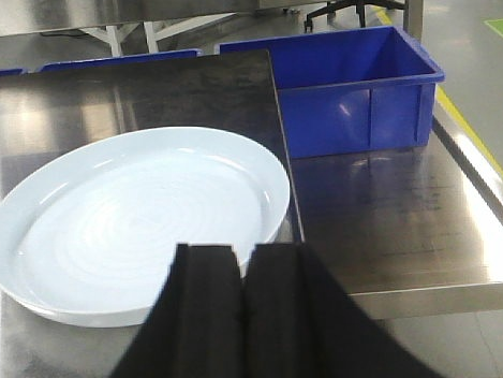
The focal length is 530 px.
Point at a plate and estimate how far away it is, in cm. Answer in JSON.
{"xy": [82, 240], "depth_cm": 32.9}
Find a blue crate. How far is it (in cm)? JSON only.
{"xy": [358, 87], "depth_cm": 111.7}
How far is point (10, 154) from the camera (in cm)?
44.8
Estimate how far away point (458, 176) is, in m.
1.079
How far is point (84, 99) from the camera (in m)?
0.533
